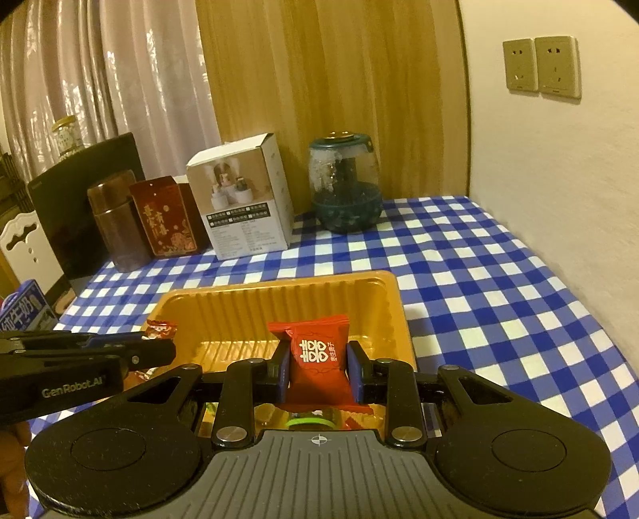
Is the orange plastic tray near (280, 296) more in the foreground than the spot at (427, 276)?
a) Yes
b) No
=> a)
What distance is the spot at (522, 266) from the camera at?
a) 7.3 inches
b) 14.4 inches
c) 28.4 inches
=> b)
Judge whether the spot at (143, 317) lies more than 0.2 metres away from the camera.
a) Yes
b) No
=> a)
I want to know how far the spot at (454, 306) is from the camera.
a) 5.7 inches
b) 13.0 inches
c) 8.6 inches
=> b)
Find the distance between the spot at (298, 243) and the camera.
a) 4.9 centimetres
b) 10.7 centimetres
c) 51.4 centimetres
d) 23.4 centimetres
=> c)
